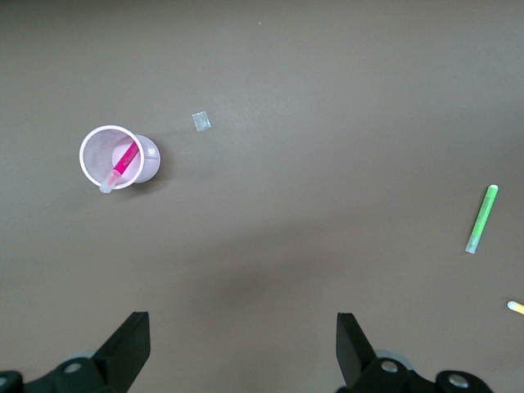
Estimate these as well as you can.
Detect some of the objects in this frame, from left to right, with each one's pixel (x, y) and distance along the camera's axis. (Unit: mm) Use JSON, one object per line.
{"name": "white plastic cup", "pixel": [103, 146], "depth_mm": 489}
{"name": "pink marker", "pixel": [118, 170], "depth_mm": 462}
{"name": "clear tape piece", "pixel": [201, 121], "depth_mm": 538}
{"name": "green marker", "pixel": [491, 191], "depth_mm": 570}

